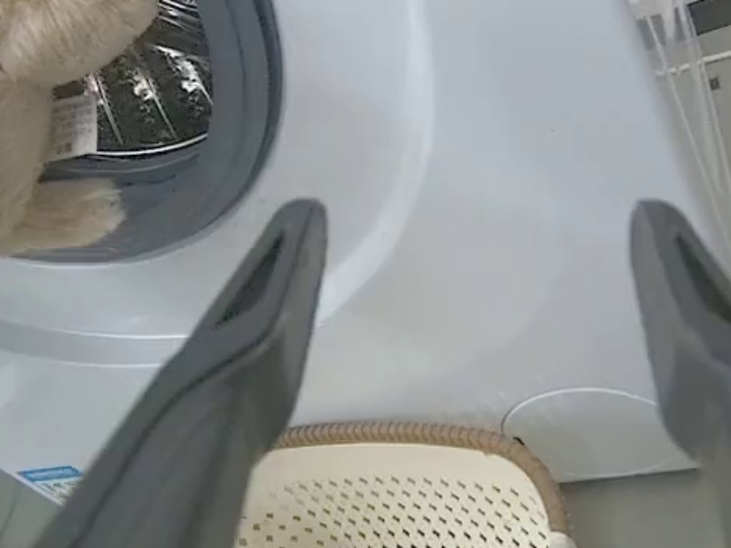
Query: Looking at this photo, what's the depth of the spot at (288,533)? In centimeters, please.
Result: Approximately 60.7 cm
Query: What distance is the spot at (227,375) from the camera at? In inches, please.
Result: Approximately 3.3 in
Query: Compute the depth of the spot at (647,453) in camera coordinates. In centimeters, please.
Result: Approximately 49.4 cm
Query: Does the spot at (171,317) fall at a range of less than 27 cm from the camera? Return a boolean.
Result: False
